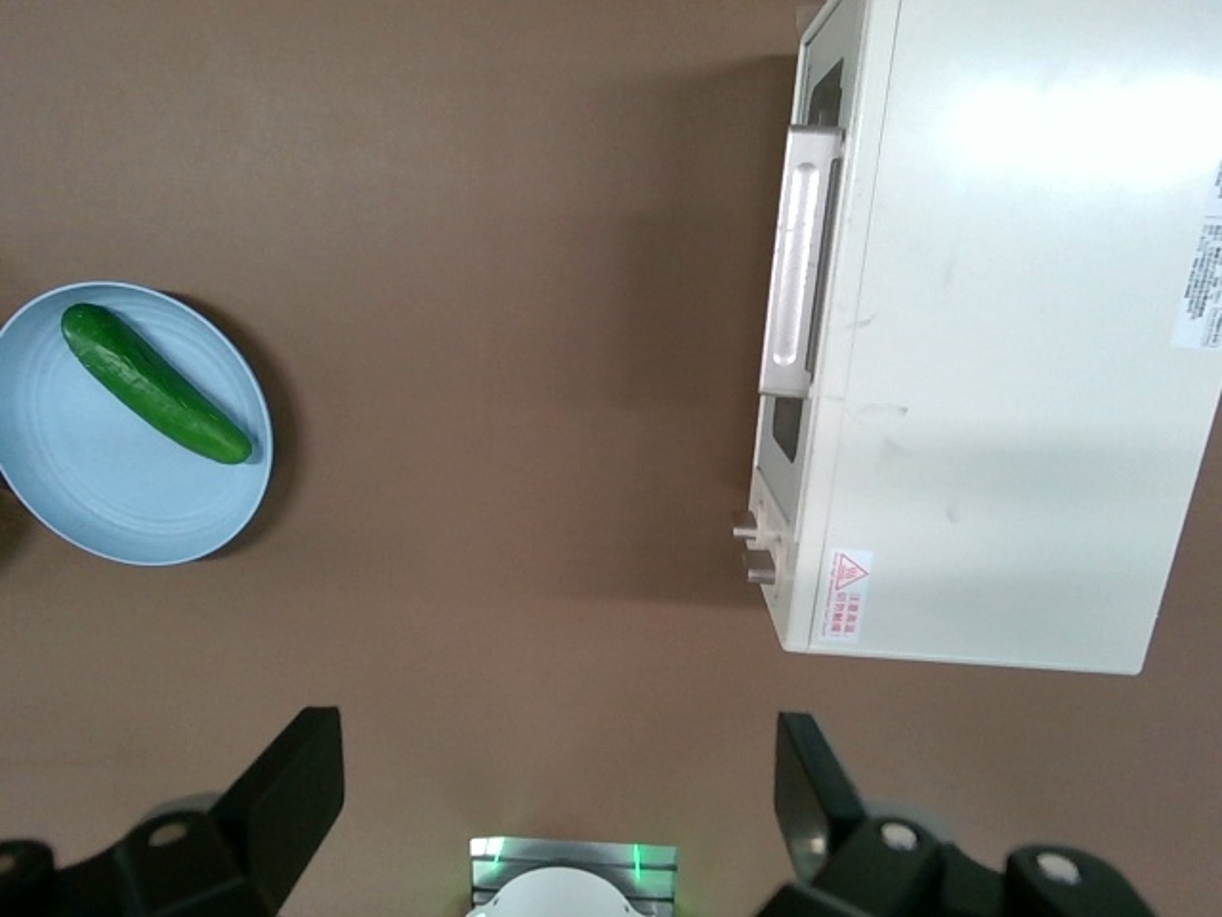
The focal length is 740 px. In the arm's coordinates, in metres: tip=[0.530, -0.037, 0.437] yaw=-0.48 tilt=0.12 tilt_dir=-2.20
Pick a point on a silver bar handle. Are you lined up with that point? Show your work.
Silver bar handle: at (812, 148)
Spot straight below the gripper: (619, 392)
Gap right in the picture ≈ 0.101 m
Gap up in the picture ≈ 0.147 m
Picture right, in the arm's axes = (cos(yaw), sin(yaw)) = (cos(-0.48), sin(-0.48)) = (0.887, -0.462)
Picture up, in the arm's axes = (-sin(yaw), cos(yaw)) = (0.462, 0.887)
Move = gap right × picture right + gap up × picture up = 0.101 × (0.887, -0.462) + 0.147 × (0.462, 0.887) = (0.158, 0.084) m
Target = tip + move = (0.530, -0.037) + (0.158, 0.084) = (0.688, 0.047) m
Distance to move = √(0.158² + 0.084²) = 0.179 m
Lined up (within 0.02 m)? 0.179 ≥ 0.02, so no
